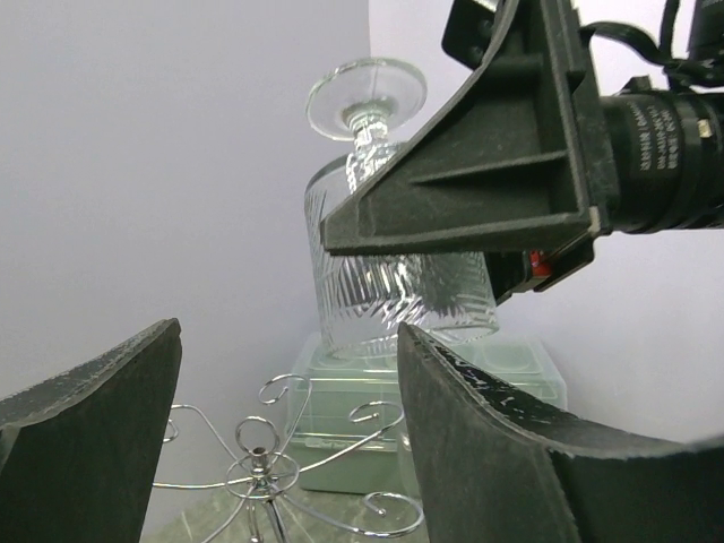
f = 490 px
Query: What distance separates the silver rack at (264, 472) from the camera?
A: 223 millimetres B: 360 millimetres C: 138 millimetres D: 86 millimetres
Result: B
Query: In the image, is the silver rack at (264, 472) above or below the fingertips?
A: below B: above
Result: A
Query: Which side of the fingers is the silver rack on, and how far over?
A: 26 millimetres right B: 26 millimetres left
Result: B
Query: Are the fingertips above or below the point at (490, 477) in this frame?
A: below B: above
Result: B
